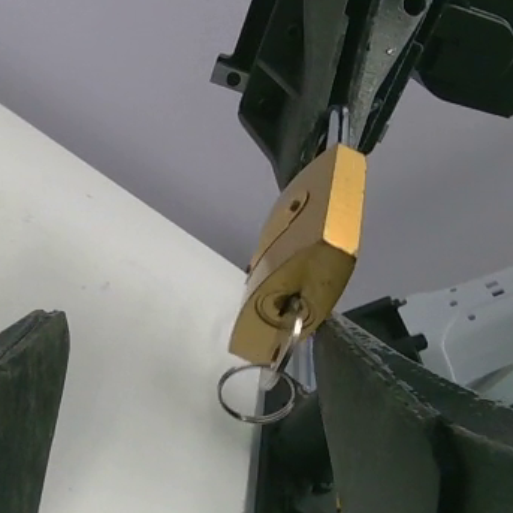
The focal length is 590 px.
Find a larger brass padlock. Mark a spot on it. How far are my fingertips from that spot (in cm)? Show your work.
Where the fingertips would meet: at (188, 323), depth: about 14.9 cm
Larger brass padlock: at (304, 260), depth: about 12.8 cm
Forward = object depth - fingertip depth = 12.8 - 14.9 = -2.1 cm
Right of the fingertips: about 2.5 cm
Down from the fingertips: about -1.6 cm
Total distance = sqrt(forward^2 + right^2 + down^2) = sqrt((-2.1)^2 + 2.5^2 + (-1.6)^2) = 3.6 cm
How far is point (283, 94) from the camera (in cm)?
23.2
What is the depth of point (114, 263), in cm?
55.8
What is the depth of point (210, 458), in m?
0.429
